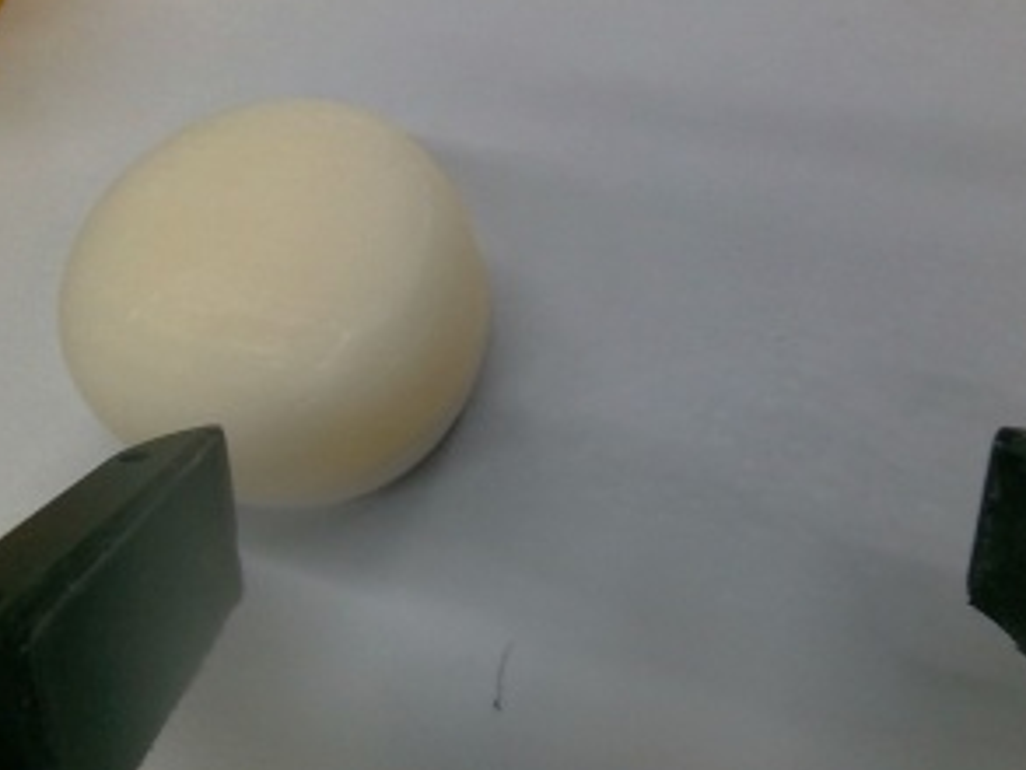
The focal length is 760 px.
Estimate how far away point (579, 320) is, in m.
0.144
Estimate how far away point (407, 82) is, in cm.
17.2
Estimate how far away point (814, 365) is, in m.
0.135
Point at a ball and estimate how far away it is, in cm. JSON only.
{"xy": [278, 299], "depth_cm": 11.1}
